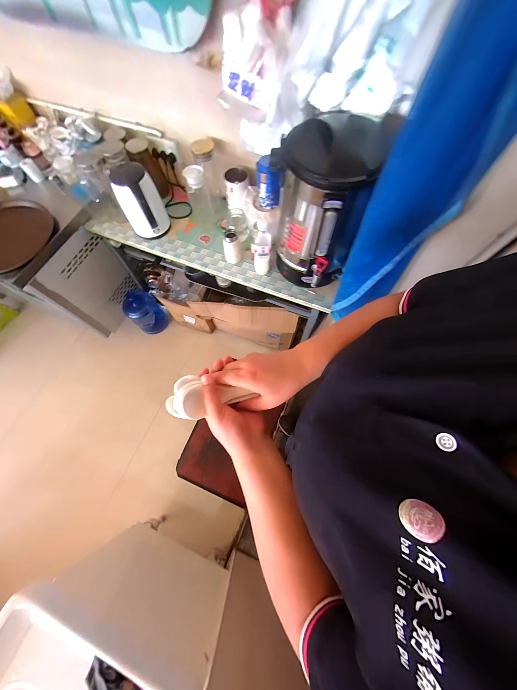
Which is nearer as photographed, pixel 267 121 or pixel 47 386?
pixel 267 121

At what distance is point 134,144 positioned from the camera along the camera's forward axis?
1022mm

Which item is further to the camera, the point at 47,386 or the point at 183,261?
the point at 47,386

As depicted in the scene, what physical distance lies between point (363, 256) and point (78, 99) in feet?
4.354

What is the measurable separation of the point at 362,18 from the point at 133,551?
1.701m

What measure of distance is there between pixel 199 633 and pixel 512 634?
101.9cm

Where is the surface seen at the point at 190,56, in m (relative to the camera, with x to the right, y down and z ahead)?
(-0.197, -0.828, 0.682)

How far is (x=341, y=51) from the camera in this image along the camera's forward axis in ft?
1.636

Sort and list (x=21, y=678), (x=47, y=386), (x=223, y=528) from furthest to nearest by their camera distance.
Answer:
1. (x=47, y=386)
2. (x=223, y=528)
3. (x=21, y=678)

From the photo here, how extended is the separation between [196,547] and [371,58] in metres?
1.939

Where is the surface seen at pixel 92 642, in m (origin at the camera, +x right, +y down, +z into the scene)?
(-0.390, 0.698, 0.556)

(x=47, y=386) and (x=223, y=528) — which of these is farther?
(x=47, y=386)

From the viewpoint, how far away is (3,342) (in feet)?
5.753

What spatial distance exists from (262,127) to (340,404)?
2.845 ft

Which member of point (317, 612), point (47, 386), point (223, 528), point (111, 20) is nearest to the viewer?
point (317, 612)

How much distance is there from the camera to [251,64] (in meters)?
0.615

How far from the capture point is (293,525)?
28.3 cm

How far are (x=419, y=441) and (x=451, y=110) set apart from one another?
1.591 ft

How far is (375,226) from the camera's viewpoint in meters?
0.538

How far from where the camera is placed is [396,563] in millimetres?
146

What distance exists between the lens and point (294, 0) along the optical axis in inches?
18.52

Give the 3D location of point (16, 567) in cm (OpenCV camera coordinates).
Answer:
(-143.9, 132.8, 141.2)

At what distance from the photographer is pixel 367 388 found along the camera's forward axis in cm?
22.7
